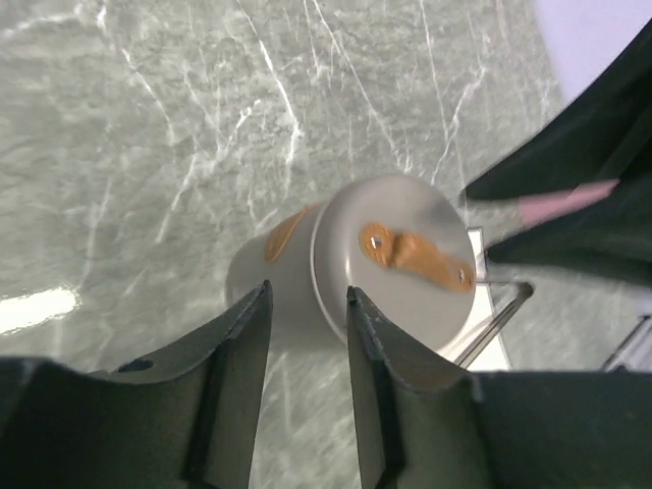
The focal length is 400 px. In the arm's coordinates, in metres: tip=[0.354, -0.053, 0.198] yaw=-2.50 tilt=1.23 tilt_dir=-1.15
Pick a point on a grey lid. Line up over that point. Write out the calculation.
Grey lid: at (431, 313)
Where the gripper would land: (187, 328)
Offset right in the picture ≈ 0.091 m
Offset up in the picture ≈ 0.003 m
Picture right, in the arm's axes = (cos(yaw), sin(yaw)) = (cos(-2.50), sin(-2.50)) = (-0.801, -0.598)
Picture up, in the arm's axes = (-sin(yaw), cos(yaw)) = (0.598, -0.801)
Move = offset right · picture right + offset up · picture up = 0.091 · (-0.801, -0.598) + 0.003 · (0.598, -0.801) = (-0.071, -0.057) m
Target = tip + move = (0.354, -0.053) + (-0.071, -0.057) = (0.283, -0.110) m
Distance to move = √((-0.071)² + (-0.057)²) = 0.091 m
Lined up before moving (within 0.02 m)? 0.091 ≥ 0.02, so no
